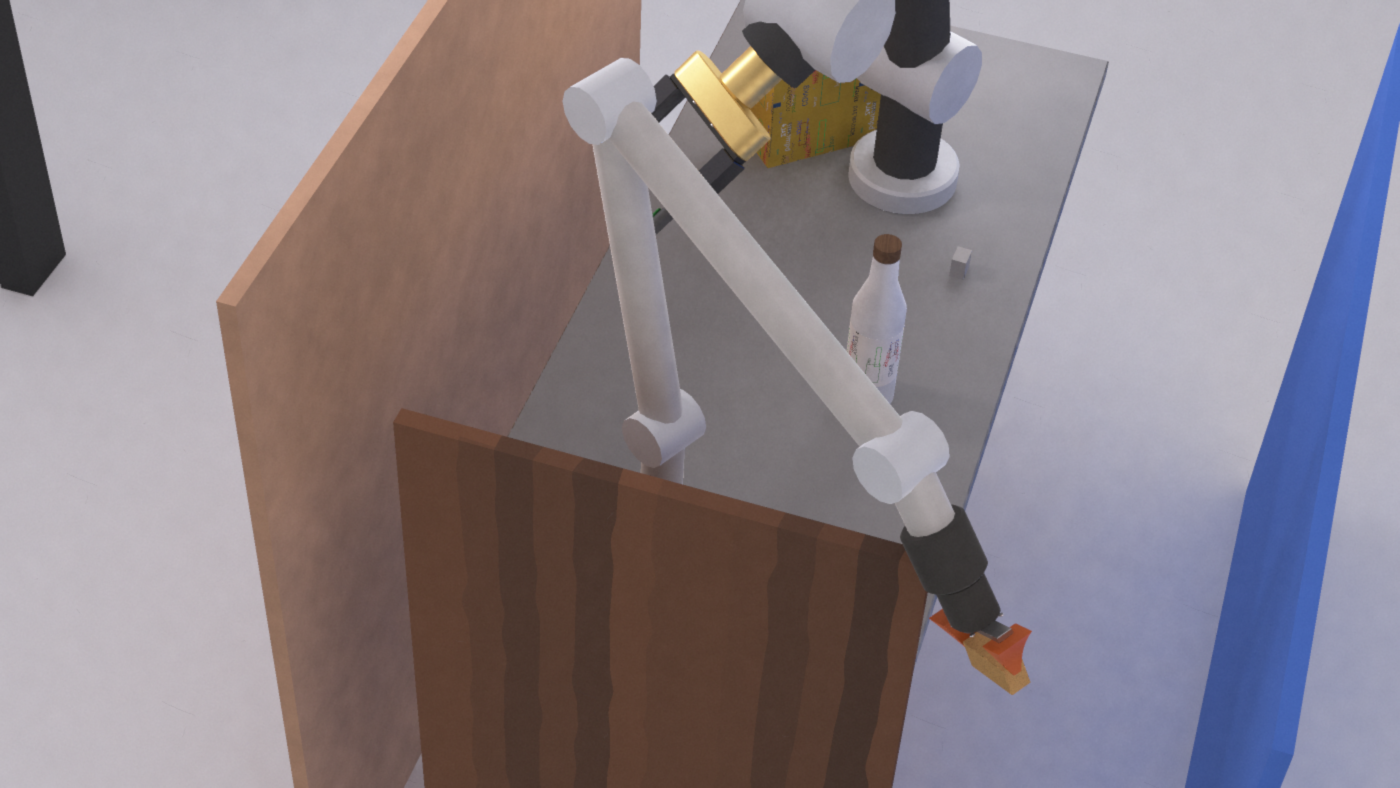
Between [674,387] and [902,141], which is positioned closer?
[674,387]

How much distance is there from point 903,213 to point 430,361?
61.3cm

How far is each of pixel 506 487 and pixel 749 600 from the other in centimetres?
25.7

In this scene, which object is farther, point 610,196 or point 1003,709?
point 1003,709

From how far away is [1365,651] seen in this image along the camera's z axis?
3282 millimetres

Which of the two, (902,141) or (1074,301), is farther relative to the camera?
(1074,301)

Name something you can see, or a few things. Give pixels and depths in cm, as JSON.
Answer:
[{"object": "box", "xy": [993, 665], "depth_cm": 201.6}]

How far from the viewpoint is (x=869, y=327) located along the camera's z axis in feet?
8.009

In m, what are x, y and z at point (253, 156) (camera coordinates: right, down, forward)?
(-0.794, -0.422, 3.955)

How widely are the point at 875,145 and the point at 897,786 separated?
2.985ft

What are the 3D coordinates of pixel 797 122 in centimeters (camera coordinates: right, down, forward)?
(12.2, -34.0, 278.8)

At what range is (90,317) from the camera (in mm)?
3657

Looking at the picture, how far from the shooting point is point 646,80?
2.027m

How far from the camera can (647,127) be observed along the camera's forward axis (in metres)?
2.010

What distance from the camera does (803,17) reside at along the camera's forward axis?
7.215ft

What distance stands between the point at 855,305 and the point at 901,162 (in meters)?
0.362

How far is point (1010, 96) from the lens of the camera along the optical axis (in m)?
2.946

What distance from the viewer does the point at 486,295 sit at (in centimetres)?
283.8
